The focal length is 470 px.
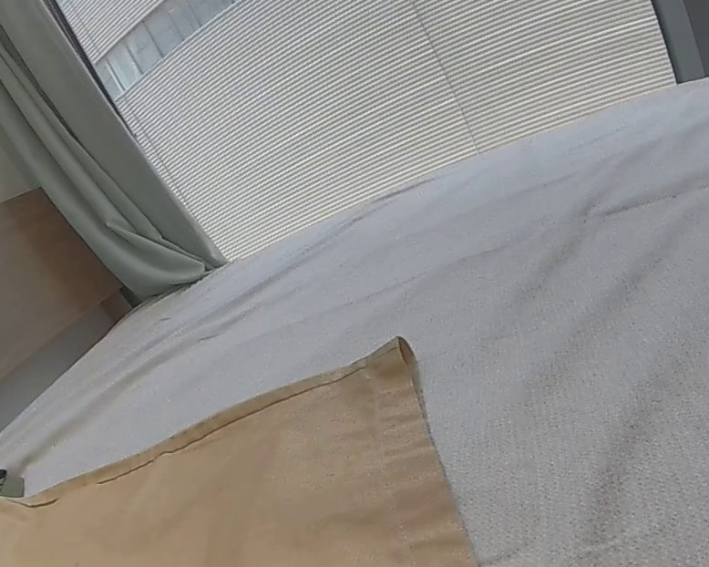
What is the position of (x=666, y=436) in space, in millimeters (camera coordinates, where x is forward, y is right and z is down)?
(144, 113, 49)

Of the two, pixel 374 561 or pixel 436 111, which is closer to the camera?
pixel 374 561

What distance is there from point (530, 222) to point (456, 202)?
0.742 ft

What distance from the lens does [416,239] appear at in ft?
1.81

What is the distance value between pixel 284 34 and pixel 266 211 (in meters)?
0.45

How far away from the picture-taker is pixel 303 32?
110.7 cm

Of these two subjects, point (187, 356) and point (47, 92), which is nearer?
point (187, 356)

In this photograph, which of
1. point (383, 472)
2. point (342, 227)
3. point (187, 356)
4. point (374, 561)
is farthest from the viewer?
point (342, 227)

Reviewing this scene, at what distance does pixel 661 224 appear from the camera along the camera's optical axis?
0.30 m

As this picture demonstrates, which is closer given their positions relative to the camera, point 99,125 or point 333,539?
point 333,539

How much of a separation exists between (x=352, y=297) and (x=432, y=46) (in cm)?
84.0

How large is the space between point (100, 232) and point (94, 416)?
0.80 m

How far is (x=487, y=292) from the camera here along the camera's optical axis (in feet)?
1.08

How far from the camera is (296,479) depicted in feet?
0.69

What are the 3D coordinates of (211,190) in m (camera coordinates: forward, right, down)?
(1.287, -0.383, -0.259)

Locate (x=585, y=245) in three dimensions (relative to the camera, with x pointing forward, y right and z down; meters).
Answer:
(0.327, 0.165, -0.032)

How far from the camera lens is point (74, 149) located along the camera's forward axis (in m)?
1.16

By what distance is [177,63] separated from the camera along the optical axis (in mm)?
1181

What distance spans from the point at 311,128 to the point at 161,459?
3.309 feet

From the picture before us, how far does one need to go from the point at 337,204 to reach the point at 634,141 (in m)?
0.79

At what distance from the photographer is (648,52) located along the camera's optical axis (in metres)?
0.96

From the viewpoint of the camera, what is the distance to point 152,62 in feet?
3.94

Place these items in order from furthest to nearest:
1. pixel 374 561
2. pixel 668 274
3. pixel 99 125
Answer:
pixel 99 125 → pixel 668 274 → pixel 374 561
